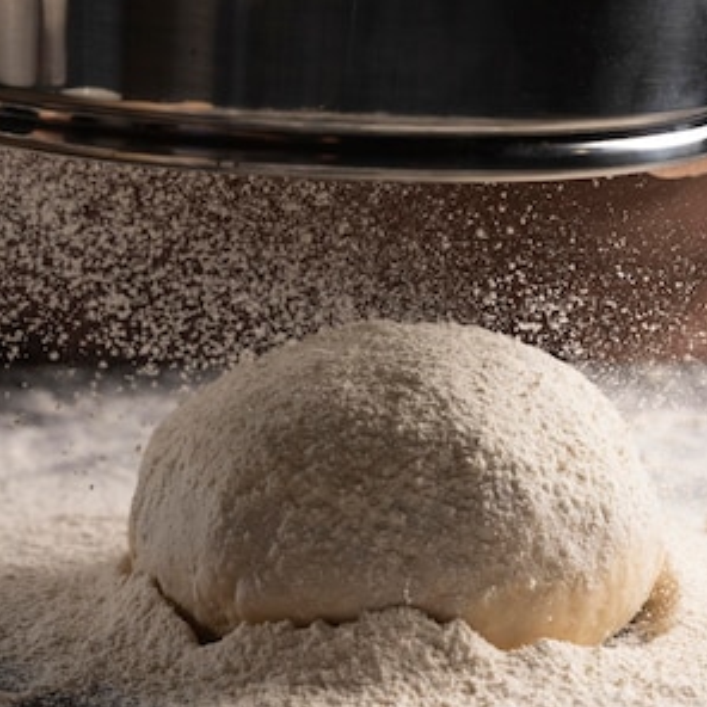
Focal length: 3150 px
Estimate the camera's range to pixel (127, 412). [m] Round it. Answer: roughly 1.02 meters
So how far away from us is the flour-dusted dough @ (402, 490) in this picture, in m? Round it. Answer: roughly 0.78 meters
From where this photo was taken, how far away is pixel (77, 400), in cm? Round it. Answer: roughly 103 centimeters
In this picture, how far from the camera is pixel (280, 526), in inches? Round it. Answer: roughly 31 inches
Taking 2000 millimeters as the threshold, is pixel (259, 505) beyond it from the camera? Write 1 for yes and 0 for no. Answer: 0
